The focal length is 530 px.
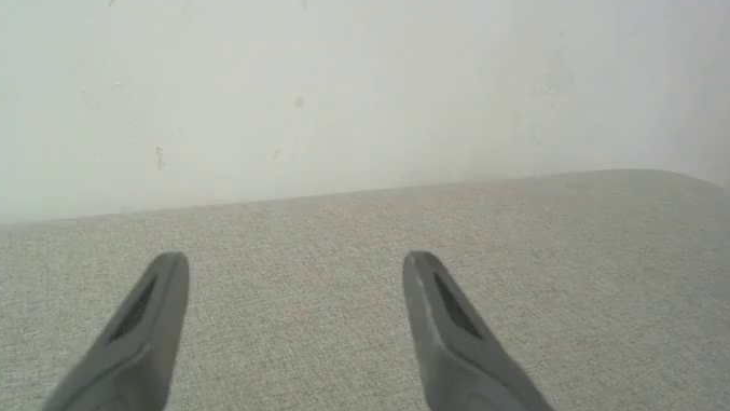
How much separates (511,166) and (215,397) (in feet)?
1.539

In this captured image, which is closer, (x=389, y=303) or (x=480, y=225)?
(x=389, y=303)

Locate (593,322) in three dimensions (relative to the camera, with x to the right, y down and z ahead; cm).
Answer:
(11.4, 5.8, 28.1)

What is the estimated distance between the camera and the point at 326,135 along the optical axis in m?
0.499

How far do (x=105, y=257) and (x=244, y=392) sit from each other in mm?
132

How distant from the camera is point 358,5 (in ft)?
1.463

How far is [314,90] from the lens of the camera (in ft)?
1.538

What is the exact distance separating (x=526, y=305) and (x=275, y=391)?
5.47 inches

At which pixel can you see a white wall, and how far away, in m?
(275, 11), 0.416 m

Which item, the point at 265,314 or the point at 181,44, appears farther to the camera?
the point at 181,44

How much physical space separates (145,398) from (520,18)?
526 mm

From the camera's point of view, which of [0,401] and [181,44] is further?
[181,44]

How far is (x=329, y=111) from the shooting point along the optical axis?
486mm

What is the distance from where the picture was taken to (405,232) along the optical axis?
34.4 centimetres

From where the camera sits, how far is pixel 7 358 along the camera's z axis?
21.5 cm

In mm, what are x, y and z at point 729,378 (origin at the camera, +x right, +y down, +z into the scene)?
(167, 79, 260)

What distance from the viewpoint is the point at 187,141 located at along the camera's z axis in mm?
441

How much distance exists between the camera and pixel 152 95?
1.338 feet
